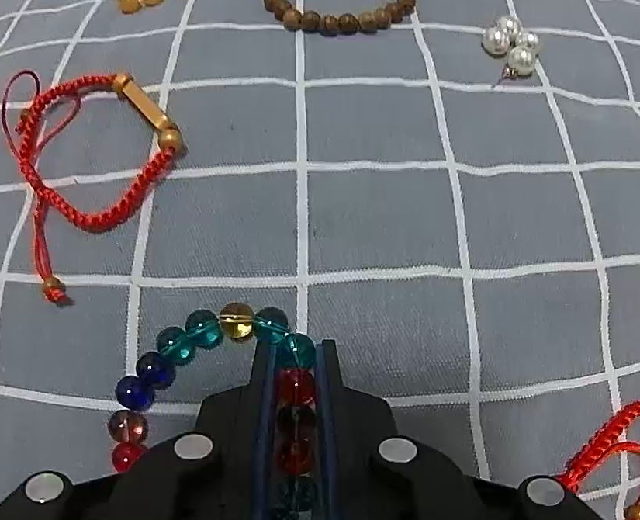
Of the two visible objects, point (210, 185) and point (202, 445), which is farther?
point (210, 185)

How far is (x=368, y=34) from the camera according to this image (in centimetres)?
17.6

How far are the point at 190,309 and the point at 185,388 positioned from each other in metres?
0.02

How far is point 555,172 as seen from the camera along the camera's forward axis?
0.15 m

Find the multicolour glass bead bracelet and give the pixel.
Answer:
[203, 339]

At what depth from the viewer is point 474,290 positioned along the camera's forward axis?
5.29 inches

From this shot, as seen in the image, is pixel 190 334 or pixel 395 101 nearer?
pixel 190 334

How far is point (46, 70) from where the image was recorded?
0.545 ft

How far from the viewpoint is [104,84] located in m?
0.16

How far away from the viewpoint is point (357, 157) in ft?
0.49

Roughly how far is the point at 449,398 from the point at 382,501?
5.9 cm

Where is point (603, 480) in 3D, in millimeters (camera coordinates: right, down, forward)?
(84, 66, 112)

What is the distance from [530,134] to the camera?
0.16 metres

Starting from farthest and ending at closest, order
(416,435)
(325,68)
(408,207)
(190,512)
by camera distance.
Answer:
(325,68), (408,207), (416,435), (190,512)

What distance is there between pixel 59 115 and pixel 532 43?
0.19m

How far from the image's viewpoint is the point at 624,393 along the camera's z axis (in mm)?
123

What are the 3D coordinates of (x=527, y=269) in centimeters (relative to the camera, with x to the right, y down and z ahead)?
(6.4, 0.3, 13.7)
